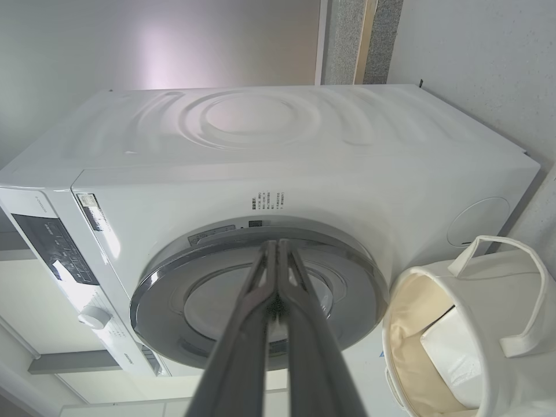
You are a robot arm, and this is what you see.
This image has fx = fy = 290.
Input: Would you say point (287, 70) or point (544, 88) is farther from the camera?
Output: Point (287, 70), it's more distant.
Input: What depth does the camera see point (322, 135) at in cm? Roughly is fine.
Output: Roughly 52cm from the viewpoint.
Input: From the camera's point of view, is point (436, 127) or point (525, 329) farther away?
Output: Farther: point (436, 127)
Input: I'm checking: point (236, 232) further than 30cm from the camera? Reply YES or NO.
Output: YES.
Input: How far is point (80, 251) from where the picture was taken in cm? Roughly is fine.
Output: Somewhere near 47cm.
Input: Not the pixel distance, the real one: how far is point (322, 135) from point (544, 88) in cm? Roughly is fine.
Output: Around 37cm, point to point.
